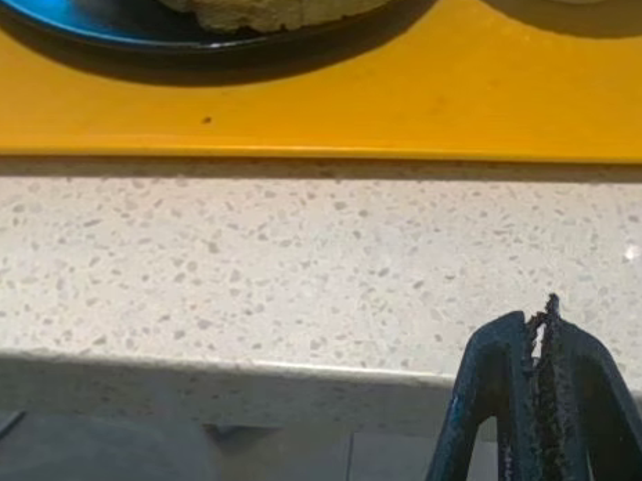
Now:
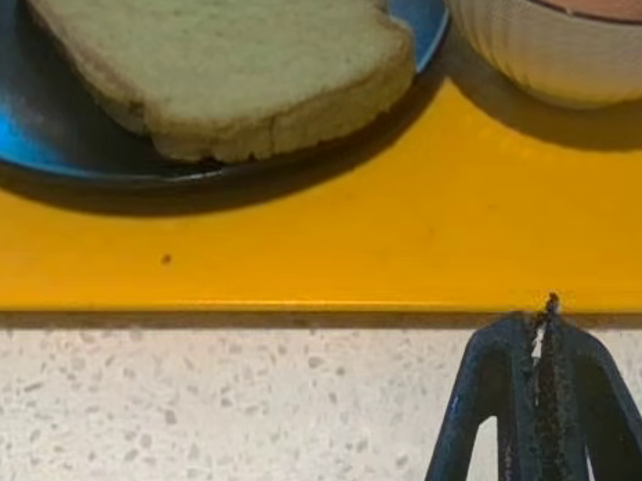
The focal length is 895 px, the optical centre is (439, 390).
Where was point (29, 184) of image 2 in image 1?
[84, 54]
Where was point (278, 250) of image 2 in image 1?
[306, 114]
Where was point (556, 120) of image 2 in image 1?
[554, 12]
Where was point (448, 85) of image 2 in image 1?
out of view
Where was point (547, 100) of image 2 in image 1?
out of view
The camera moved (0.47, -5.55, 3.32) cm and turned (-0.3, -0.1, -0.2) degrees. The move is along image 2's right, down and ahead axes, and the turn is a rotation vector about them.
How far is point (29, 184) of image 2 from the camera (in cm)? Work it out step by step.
In image 1: (84, 54)
Lens distortion: small
Corrected for the turn = (84, 54) rotated by (0.3, 0.1, 0.2) degrees = (86, 48)
Disparity in y = 48 − 184 = -136 px
Pixels from centre = 48 − 390 = -342 px
Depth = (focal length × move down − pixels from centre × move ahead) ÷ disparity = (895 × (-5.55) − (-342) × 3.32) ÷ (-136) = (-4967.25 − (-1135.44)) ÷ (-136) = -3831.81 ÷ (-136) = 28.2 cm
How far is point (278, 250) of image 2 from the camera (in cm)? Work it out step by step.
In image 1: (306, 114)
Lens distortion: small
Corrected for the turn = (306, 114) rotated by (0.3, 0.1, 0.2) degrees = (308, 108)
Disparity in y = 108 − 250 = -142 px
Pixels from centre = 108 − 390 = -282 px
Depth = (focal length × move down − pixels from centre × move ahead) ÷ disparity = (895 × (-5.55) − (-282) × 3.32) ÷ (-142) = (-4967.25 − (-936.24)) ÷ (-142) = -4031.01 ÷ (-142) = 28.4 cm
